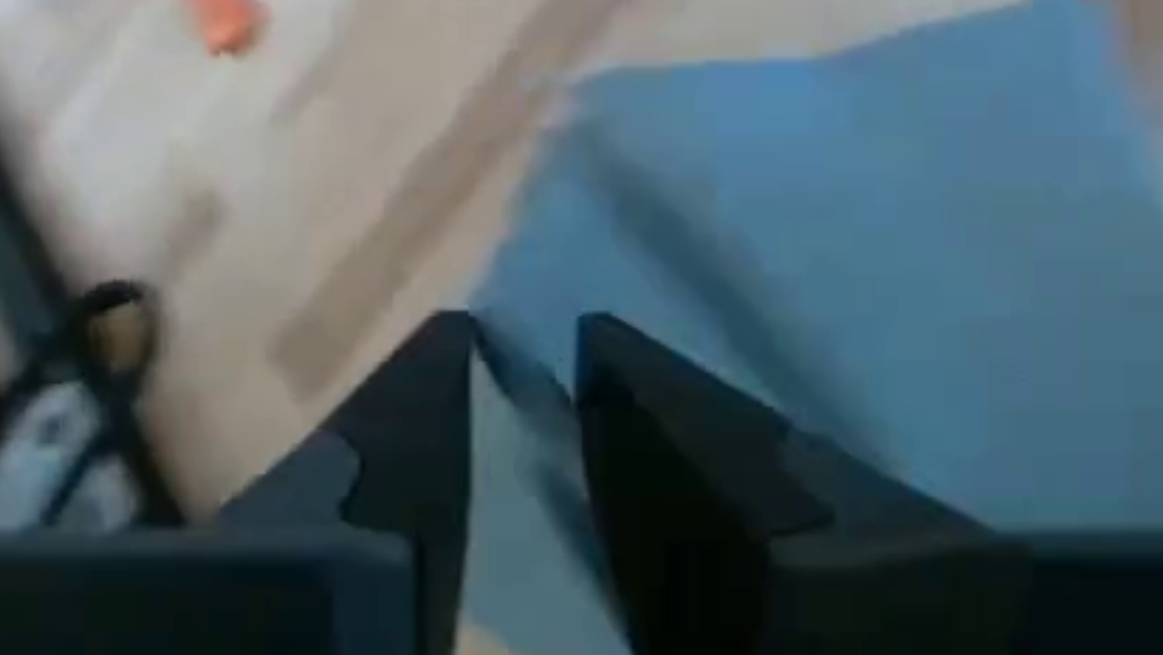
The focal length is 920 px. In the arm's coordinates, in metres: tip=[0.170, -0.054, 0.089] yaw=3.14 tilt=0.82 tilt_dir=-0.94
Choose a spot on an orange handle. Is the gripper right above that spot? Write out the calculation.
Orange handle: pixel (230, 12)
Where the gripper would land: (759, 405)
Offset right in the picture ≈ -0.162 m
Offset up in the picture ≈ 0.135 m
Picture right, in the arm's axes = (cos(yaw), sin(yaw)) = (cos(3.14), sin(3.14)) = (-1.000, 0.002)
Picture up, in the arm's axes = (-sin(yaw), cos(yaw)) = (-0.002, -1.000)
Move = offset right · picture right + offset up · picture up = -0.162 · (-1.000, 0.002) + 0.135 · (-0.002, -1.000) = (0.162, -0.135) m
Target = tip + move = (0.170, -0.054) + (0.162, -0.135) = (0.332, -0.189) m
Length of the move = √(0.162² + (-0.135)²) = 0.211 m
Lined up (within 0.02 m)? 0.211 ≥ 0.02, so no
